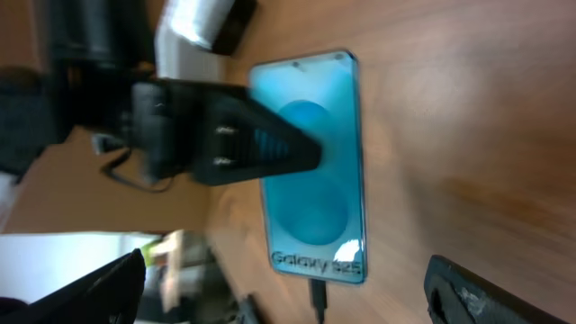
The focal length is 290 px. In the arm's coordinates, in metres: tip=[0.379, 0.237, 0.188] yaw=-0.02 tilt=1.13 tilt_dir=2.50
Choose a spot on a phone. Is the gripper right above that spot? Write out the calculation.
Phone: at (304, 86)
Spot straight below the gripper: (542, 234)
Gap right in the picture ~ -0.051 m
Gap up in the picture ~ 0.088 m
Picture right, in the arm's axes = (cos(yaw), sin(yaw)) = (cos(-0.02), sin(-0.02)) = (1.000, -0.020)
Picture up, in the arm's axes = (-sin(yaw), cos(yaw)) = (0.020, 1.000)
Move = gap right * picture right + gap up * picture up = -0.051 * (1.000, -0.020) + 0.088 * (0.020, 1.000) = (-0.049, 0.089) m
Goal = tip + move = (0.379, 0.237) + (-0.049, 0.089) = (0.330, 0.326) m
Length of the move = sqrt((-0.049)**2 + 0.089**2) = 0.102 m
Lined up (within 0.02 m)? 0.102 >= 0.02, so no
